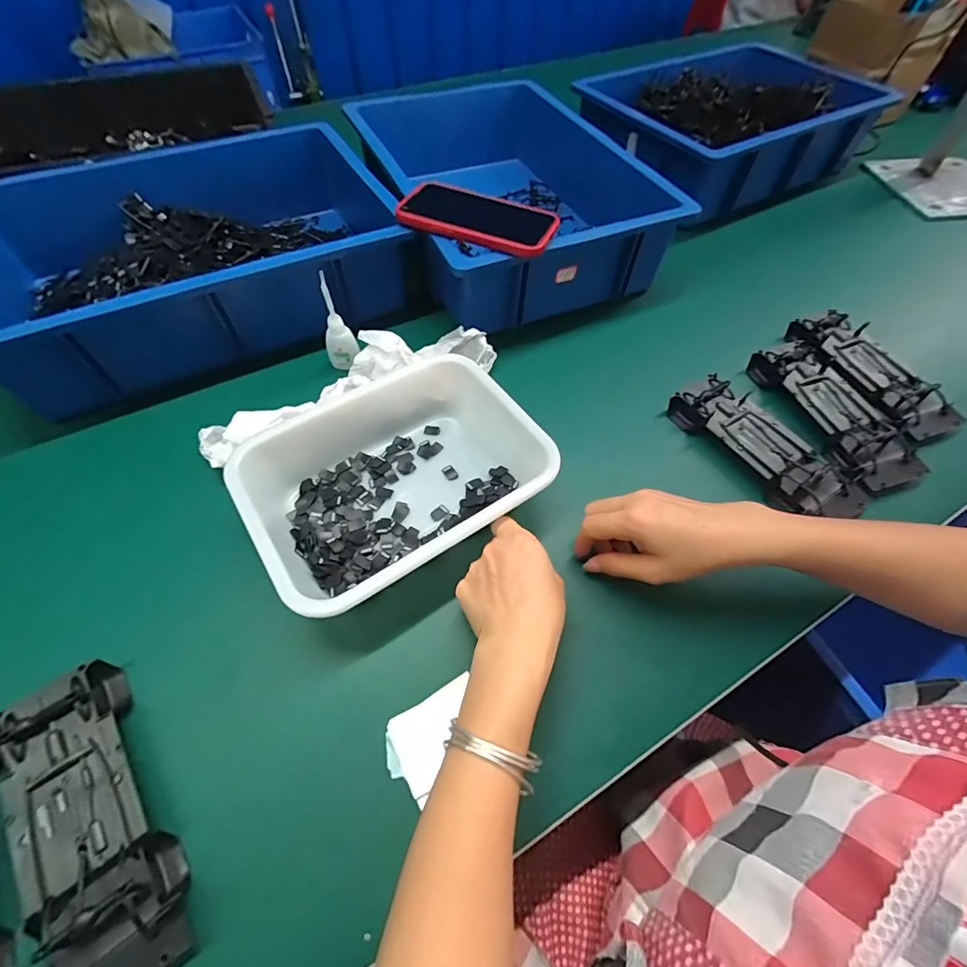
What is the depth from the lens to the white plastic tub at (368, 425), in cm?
41.4
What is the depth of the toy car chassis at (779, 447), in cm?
46.3
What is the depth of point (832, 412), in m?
0.47
